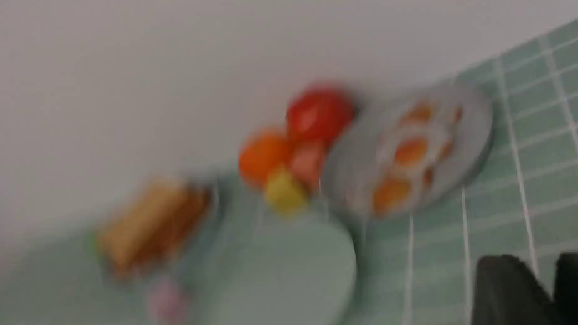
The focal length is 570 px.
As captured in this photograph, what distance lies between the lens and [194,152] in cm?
78.6

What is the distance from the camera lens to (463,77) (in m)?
0.594

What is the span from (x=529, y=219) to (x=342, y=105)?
262 millimetres

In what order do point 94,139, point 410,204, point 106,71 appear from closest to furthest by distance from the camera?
point 410,204 → point 106,71 → point 94,139

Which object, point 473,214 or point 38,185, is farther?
point 38,185

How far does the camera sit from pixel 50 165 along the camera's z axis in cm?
85.2

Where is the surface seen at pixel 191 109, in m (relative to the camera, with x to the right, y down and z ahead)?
(-0.123, -0.067, 0.727)

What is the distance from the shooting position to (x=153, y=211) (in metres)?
0.677

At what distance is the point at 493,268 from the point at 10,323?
0.877 metres

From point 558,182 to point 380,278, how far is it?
159 millimetres

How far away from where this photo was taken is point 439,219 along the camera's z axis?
0.477 m

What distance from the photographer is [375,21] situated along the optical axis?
0.591m

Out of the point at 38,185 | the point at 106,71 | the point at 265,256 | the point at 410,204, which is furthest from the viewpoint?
the point at 38,185

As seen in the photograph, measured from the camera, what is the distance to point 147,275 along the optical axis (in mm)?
678

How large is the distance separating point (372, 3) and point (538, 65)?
0.172 meters

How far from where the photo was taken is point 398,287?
0.453 m

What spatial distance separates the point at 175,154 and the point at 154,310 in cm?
27.6

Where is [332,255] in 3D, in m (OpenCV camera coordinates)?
(0.040, 0.085, 0.515)

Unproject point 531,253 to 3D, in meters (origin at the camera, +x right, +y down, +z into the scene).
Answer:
(0.173, 0.065, 0.402)

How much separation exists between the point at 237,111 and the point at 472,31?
0.296 meters

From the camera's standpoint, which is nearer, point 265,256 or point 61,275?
point 265,256

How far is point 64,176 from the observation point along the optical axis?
867mm
